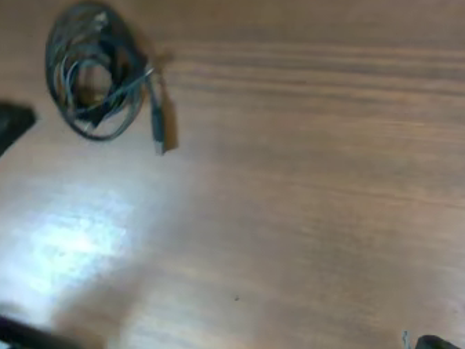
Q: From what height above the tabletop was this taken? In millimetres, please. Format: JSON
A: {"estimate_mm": 331}
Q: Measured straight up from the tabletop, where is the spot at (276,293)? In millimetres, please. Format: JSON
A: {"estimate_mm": 0}
